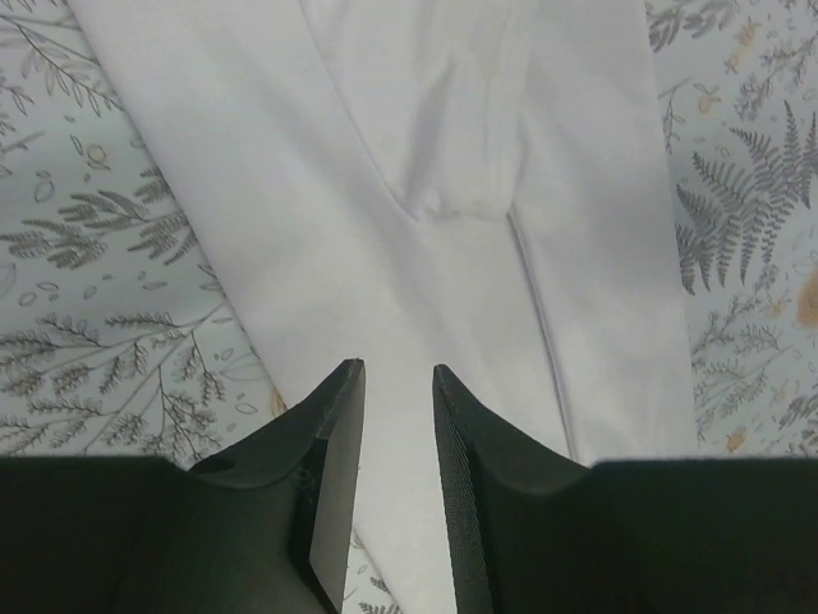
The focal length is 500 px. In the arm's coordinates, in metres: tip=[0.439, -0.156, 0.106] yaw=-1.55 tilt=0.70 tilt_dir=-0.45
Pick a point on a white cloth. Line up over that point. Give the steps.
White cloth: at (345, 172)
Going straight down, the gripper lands at: (325, 300)
Error right in the picture ≈ 0.010 m
Error up in the picture ≈ 0.057 m
Picture right, in the arm's axes = (cos(yaw), sin(yaw)) = (cos(-1.55), sin(-1.55)) = (0.021, -1.000)
Picture up, in the arm's axes = (-sin(yaw), cos(yaw)) = (1.000, 0.021)
Move = error right · picture right + error up · picture up = 0.010 · (0.021, -1.000) + 0.057 · (1.000, 0.021) = (0.057, -0.009) m
Goal = tip + move = (0.439, -0.156) + (0.057, -0.009) = (0.496, -0.165) m
Distance to move = √(0.057² + (-0.009)²) = 0.058 m
Lined up before the move (within 0.02 m)? 0.058 ≥ 0.02, so no
